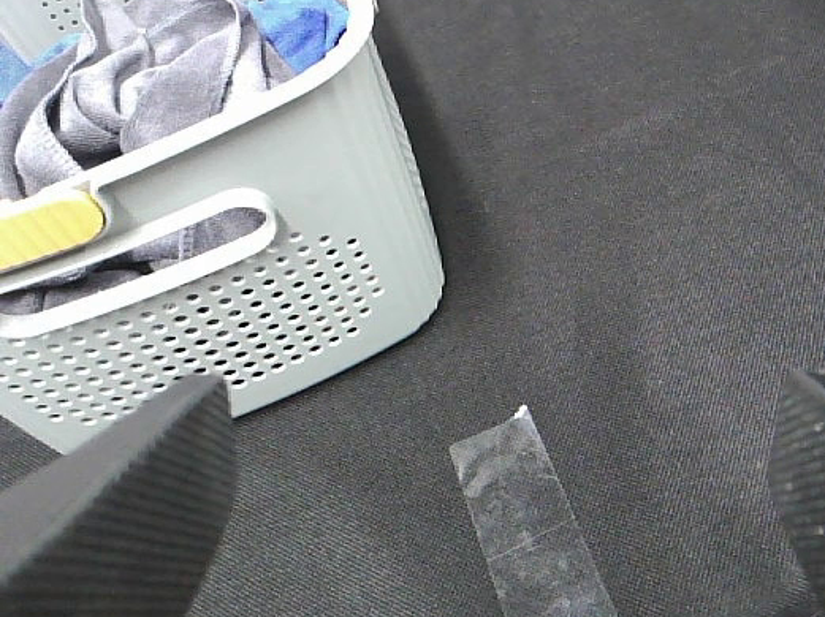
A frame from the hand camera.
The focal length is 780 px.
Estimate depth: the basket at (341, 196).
0.34 metres
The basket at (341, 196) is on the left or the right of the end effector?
left
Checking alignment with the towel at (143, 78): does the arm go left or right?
left
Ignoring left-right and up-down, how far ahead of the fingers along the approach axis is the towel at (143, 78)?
0.34 metres
